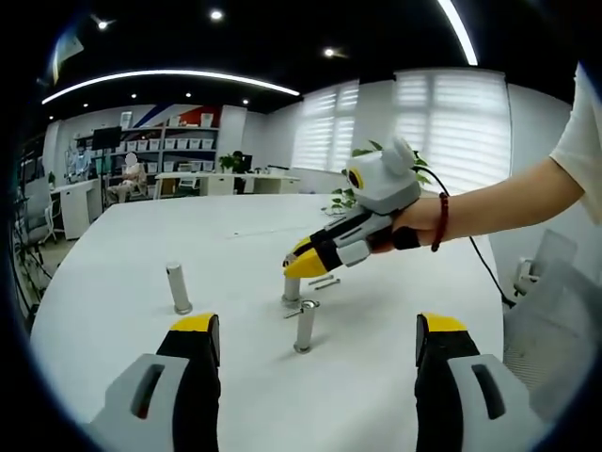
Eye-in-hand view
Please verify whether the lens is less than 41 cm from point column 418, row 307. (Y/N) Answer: Y
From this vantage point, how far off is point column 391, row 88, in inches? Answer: about 90.6 in
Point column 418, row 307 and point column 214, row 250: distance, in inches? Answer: about 15.3 in
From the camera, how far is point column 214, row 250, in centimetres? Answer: about 36.8 cm
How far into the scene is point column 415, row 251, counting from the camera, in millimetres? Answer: about 518 mm
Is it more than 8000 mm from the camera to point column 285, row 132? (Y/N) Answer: N
